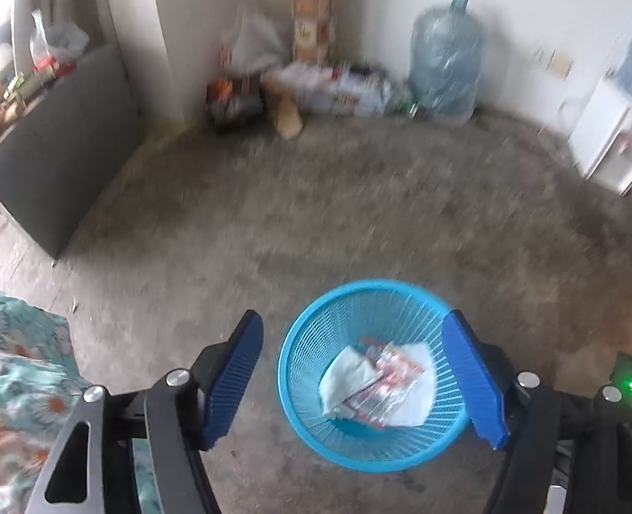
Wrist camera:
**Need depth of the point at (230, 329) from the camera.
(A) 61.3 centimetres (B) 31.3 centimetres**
(A)

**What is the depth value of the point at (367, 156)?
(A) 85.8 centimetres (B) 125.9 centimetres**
(A)

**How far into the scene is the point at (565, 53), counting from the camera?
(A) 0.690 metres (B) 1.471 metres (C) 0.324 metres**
(A)

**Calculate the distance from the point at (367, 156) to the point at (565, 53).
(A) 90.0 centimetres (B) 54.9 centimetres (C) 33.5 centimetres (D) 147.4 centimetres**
(A)

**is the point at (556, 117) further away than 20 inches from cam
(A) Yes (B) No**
(A)

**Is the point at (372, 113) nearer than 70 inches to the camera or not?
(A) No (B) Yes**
(B)

